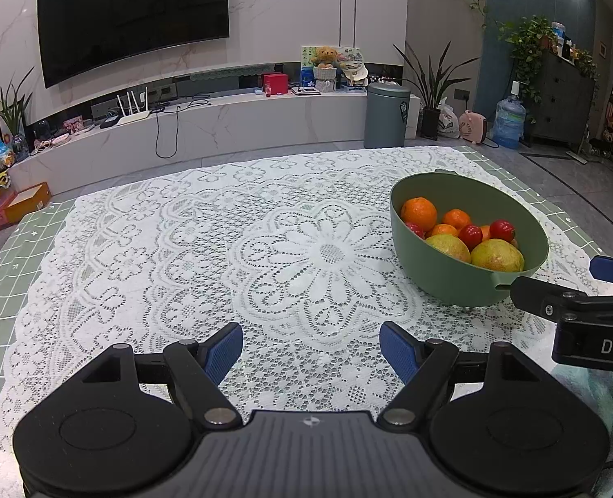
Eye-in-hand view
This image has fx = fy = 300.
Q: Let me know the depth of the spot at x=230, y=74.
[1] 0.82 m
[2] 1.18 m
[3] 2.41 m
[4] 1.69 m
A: [4]
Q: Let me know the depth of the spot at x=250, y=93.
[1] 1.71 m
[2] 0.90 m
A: [1]
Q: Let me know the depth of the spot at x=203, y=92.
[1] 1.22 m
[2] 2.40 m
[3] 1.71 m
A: [3]
